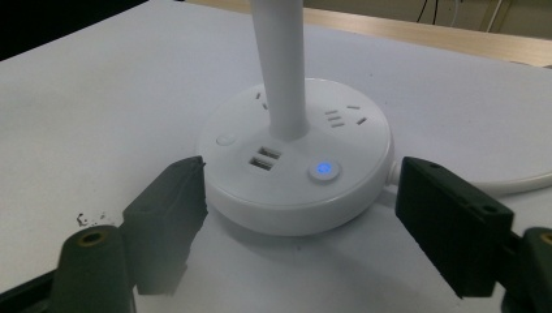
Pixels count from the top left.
Question: how much further is the small round button at 323,171 than the spot at 419,187 from the cam
(in centimetres) Digits only.
Answer: 5.4

Question: Determine whether the spot at 465,154 is located at a distance greater than 10 centimeters from the camera. Reply YES or NO.
Answer: YES

Question: Tell me how far into the scene the spot at 535,128 sits, measured from the camera. (in centimetres) Digits only.
Answer: 18.5

Question: If you measured from the camera, would the spot at 517,201 or the spot at 399,73 be closer?
Answer: spot at 517,201

Question: 40 centimeters: is the spot at 412,124 farther than that from the camera? Reply YES or NO.
Answer: NO

Question: How much distance lies between the spot at 412,124 and the small round button at 323,171, point to point, in centimetres? Digits only.
Answer: 10.1

Question: Guess how far the spot at 115,196 is from the lens. (in centimetres) Digits only.
Answer: 18.6

Question: How far is the spot at 419,187 away from the spot at 465,154, in centimetres? Digits only.
Answer: 12.0

